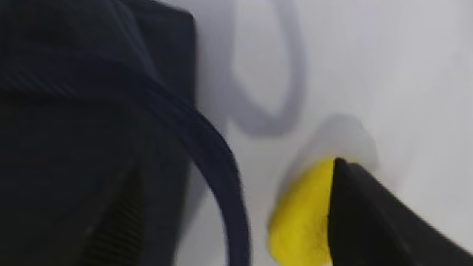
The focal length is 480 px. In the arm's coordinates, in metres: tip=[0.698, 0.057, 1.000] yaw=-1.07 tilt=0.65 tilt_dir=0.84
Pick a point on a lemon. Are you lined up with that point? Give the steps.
Lemon: at (299, 222)
Where the gripper would land if lowered straight down: (299, 187)
Gap right in the image ≈ 0.000 m
Gap up in the image ≈ -0.019 m
Image right, in the arm's axes = (cos(yaw), sin(yaw)) = (cos(-1.07), sin(-1.07)) = (0.480, -0.877)
Image up, in the arm's axes = (-sin(yaw), cos(yaw)) = (0.877, 0.480)
Move = gap right * image right + gap up * image up = 0.000 * (0.480, -0.877) + (-0.019) * (0.877, 0.480) = (-0.017, -0.009) m
Goal = tip + move = (0.698, 0.057) + (-0.017, -0.009) = (0.681, 0.048) m
Distance to move = sqrt((-0.017)^2 + (-0.009)^2) = 0.019 m
Lined up (within 0.02 m)? 0.019 < 0.02, so yes
